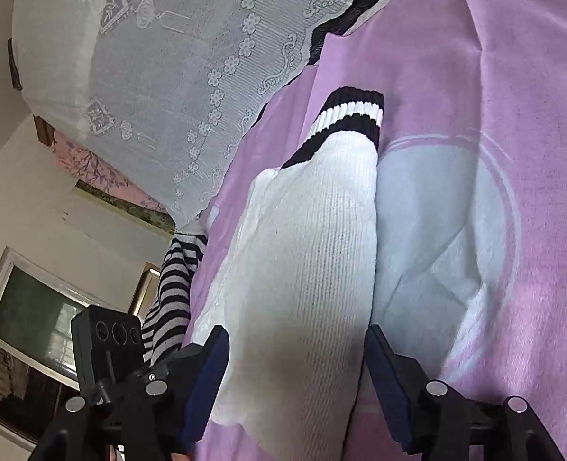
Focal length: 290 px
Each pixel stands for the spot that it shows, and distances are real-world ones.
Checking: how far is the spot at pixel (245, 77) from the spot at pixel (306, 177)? 58.3 cm.
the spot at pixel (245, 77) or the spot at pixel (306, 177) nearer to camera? The spot at pixel (306, 177).
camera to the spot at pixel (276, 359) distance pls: 13.0 cm.
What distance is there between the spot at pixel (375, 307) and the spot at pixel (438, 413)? 7.1 cm.
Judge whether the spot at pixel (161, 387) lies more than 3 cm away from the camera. Yes.
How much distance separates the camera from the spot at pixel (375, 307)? 12.8 cm.
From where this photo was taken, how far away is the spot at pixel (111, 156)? 100.3 cm.
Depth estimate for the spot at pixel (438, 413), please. 5.8 cm.
